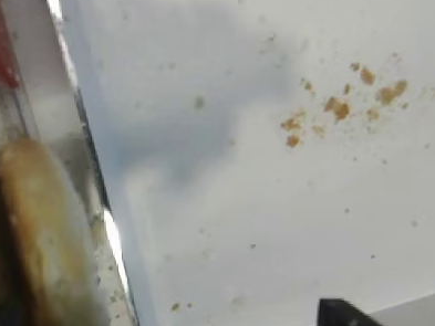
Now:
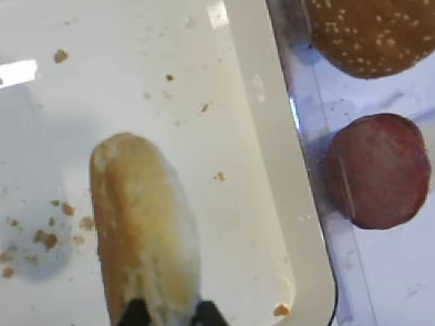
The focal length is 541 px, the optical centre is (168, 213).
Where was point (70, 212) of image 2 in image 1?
[369, 81]
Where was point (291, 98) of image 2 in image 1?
out of view
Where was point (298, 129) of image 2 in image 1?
out of view
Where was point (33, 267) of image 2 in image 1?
[318, 139]
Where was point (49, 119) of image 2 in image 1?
out of view
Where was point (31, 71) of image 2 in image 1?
out of view
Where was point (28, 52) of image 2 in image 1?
out of view
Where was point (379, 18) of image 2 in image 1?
out of view
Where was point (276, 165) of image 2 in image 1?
out of view
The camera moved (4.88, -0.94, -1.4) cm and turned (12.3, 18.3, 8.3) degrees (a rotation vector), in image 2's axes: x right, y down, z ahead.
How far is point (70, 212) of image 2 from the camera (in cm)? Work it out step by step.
Match in image 1: (369, 81)
Lens distortion: small
With the camera's turn undone = (369, 81) rotated by (-12.3, -18.3, -8.3) degrees = (174, 191)
Shift in x = 174 - 70 = 104 px
Pixels from centre = 174 - 168 = 6 px
Depth = (focal length · move right - pixels from centre · move ahead) / shift = (541 · 4.88 - 6 · (-1.4)) / 104 = (2640.08 - (-8.4)) / 104 = 2648.48 / 104 = 25.5 cm
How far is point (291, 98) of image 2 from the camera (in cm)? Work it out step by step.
Match in image 1: out of view, so can't triangulate
Depth by eye ≈ 30.0 cm
